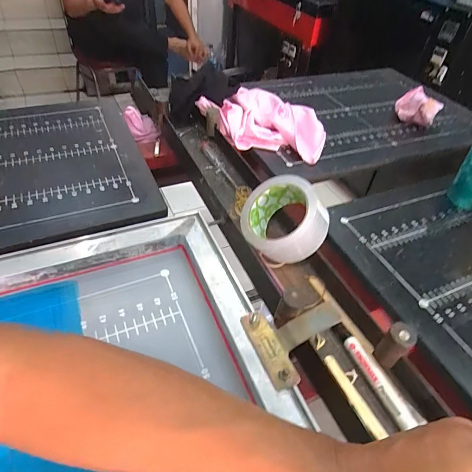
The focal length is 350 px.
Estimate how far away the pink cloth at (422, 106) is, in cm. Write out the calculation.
Edges: (399, 98), (432, 124)
Real size ~ 9.2 cm
Size in the image = sqrt((432 - 399)**2 + (124 - 98)**2) = 42 px
Depth = focal length * real size / size in the image = 350 * 9.2 / 42 = 76.7 cm
